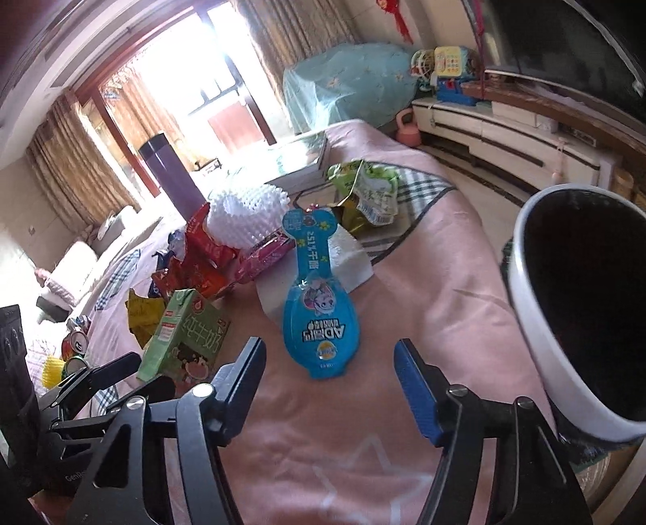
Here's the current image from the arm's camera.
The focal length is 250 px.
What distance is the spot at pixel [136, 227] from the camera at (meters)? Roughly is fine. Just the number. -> 1.40
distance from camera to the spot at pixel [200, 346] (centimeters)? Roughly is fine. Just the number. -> 17
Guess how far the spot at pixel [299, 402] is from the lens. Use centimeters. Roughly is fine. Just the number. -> 13
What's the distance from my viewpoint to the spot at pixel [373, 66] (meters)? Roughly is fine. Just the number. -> 1.14
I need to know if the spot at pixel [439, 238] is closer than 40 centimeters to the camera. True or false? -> True
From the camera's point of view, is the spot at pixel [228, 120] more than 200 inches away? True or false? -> False
